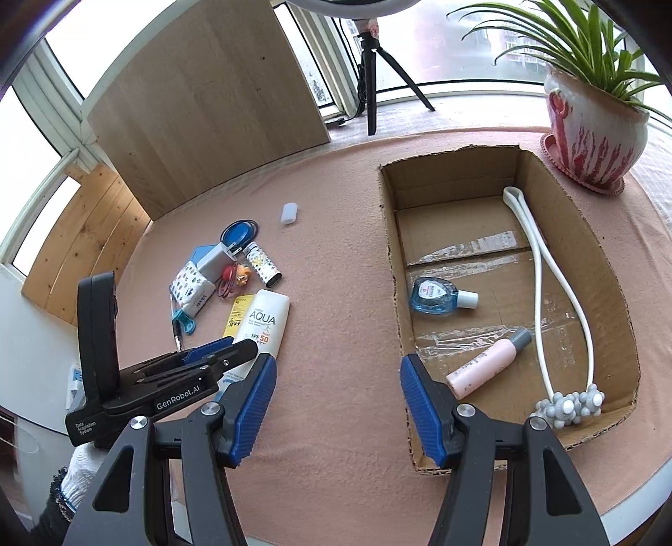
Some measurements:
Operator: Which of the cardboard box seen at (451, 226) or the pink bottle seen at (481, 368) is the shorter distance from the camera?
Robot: the pink bottle
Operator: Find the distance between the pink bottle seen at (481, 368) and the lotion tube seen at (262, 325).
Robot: approximately 7.6 inches
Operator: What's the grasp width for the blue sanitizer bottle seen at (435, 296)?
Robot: approximately 1.1 inches
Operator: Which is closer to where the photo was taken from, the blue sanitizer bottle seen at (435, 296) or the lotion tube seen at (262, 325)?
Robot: the blue sanitizer bottle
